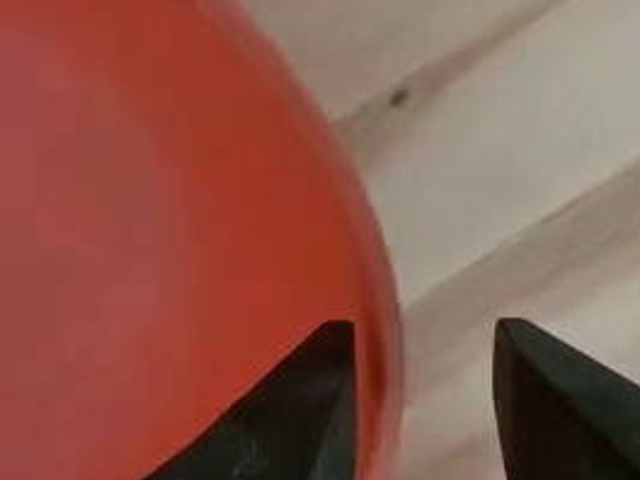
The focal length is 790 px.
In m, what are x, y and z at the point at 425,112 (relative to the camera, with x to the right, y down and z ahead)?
(0.022, -0.027, 0.165)

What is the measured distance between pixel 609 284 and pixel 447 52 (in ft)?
0.245

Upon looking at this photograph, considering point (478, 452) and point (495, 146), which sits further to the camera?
point (478, 452)

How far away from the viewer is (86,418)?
0.584ft

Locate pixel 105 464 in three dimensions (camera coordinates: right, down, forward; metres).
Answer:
(-0.048, 0.050, 0.179)

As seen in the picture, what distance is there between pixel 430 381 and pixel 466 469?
0.033m

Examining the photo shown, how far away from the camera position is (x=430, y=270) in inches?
7.15

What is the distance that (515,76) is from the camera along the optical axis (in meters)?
0.164

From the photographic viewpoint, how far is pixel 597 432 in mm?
72

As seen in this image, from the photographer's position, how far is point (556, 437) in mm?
82

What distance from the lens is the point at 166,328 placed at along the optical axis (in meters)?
0.171

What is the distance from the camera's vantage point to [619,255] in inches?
7.43

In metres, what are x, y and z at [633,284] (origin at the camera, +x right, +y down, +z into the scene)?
(0.079, 0.011, 0.193)

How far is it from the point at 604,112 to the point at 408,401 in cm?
8.4

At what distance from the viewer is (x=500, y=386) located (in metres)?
0.102

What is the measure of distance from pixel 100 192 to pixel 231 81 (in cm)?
3.8

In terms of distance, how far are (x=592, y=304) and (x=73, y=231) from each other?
12.4 cm

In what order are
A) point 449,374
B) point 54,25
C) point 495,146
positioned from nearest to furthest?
1. point 54,25
2. point 495,146
3. point 449,374

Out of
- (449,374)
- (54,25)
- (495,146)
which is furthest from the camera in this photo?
(449,374)

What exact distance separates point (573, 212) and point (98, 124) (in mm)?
107

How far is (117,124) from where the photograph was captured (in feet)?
0.500

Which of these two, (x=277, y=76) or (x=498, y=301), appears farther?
(x=498, y=301)

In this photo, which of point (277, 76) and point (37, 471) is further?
point (37, 471)
